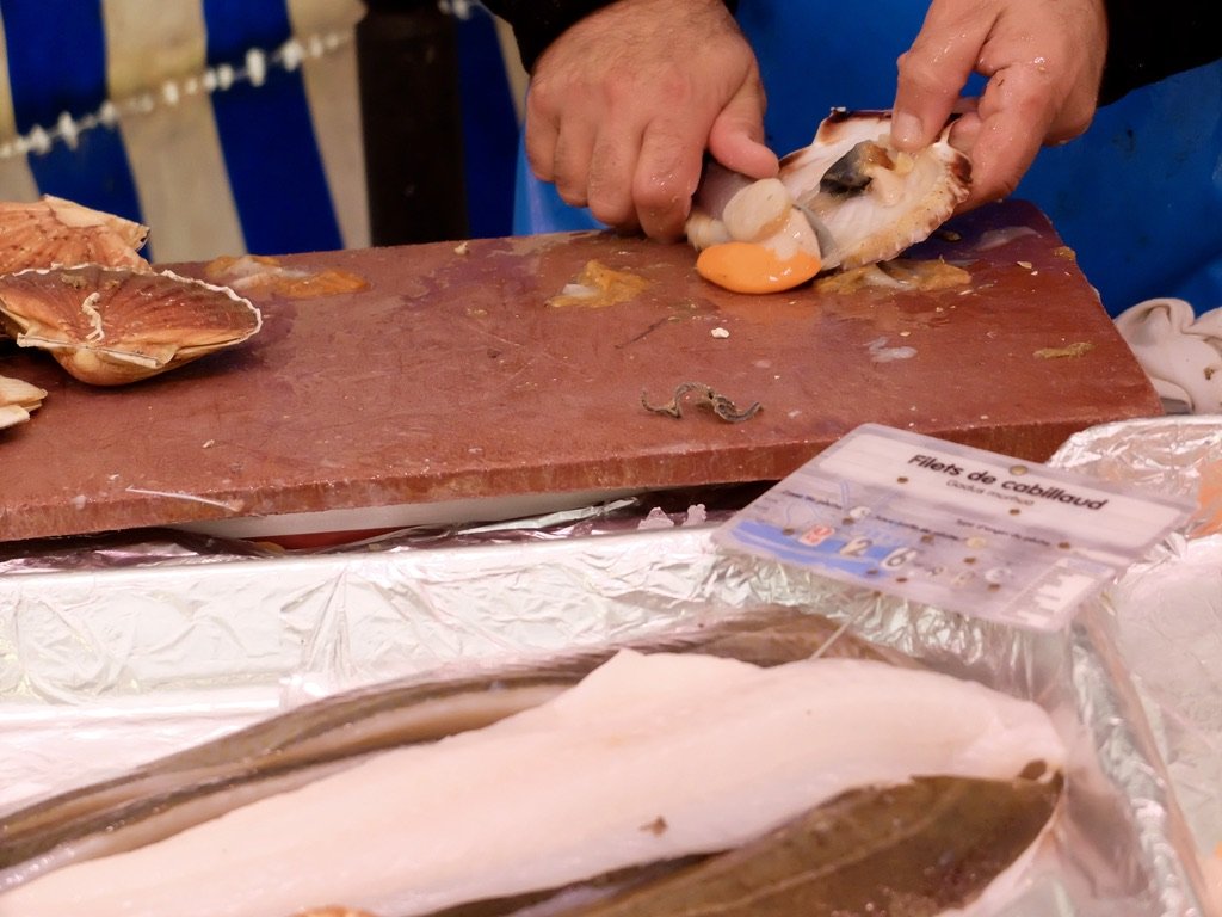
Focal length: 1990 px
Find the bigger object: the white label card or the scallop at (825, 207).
The white label card.
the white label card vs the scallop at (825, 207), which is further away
The scallop.
